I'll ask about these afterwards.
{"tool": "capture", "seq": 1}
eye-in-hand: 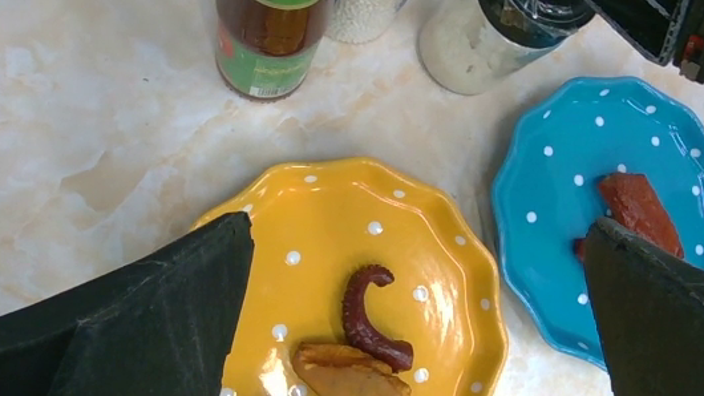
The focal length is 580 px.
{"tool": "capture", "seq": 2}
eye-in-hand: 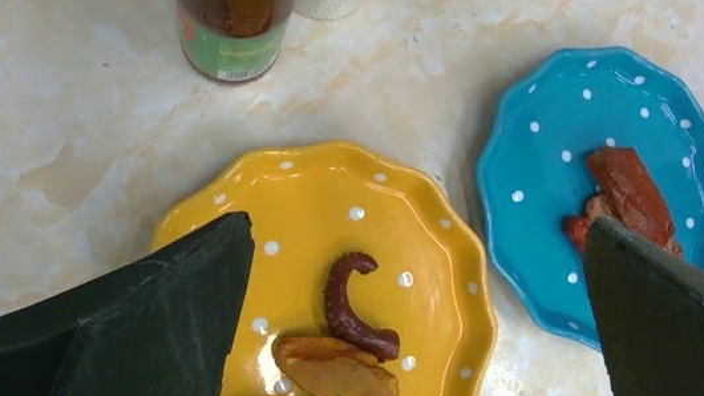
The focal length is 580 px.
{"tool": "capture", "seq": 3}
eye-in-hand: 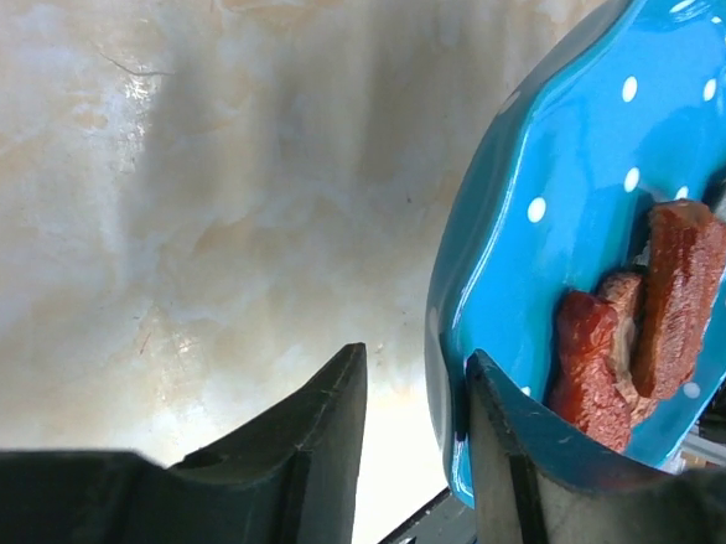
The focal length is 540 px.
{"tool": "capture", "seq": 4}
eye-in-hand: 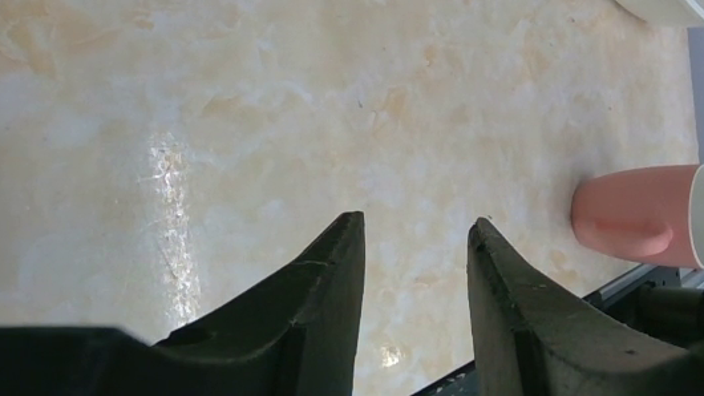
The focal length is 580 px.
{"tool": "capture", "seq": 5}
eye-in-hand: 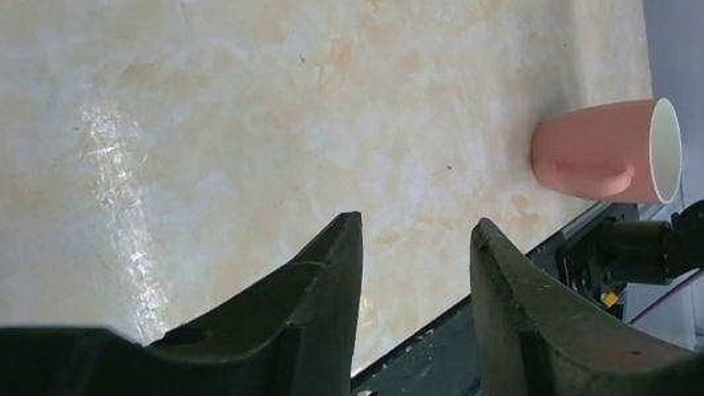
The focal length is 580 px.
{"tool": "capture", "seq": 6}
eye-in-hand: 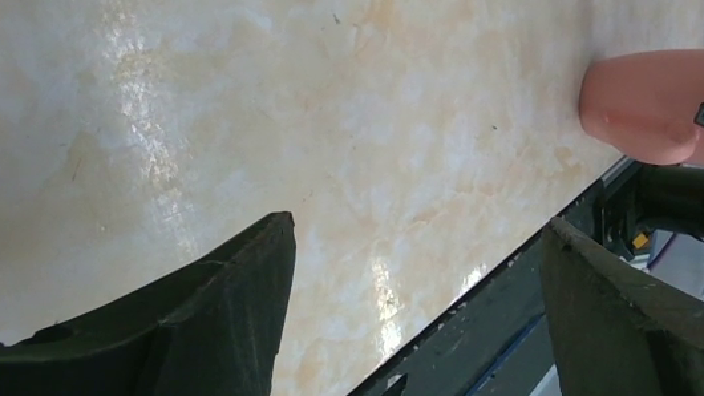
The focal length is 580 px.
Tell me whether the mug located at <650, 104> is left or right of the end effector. right
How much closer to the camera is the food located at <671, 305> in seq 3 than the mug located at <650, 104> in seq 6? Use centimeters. 21.0 centimeters
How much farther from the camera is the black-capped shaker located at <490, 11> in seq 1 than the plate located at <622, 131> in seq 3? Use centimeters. 14.0 centimeters
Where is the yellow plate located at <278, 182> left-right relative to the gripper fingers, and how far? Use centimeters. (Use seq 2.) left: 7.4 centimeters
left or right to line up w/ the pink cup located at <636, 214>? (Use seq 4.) right
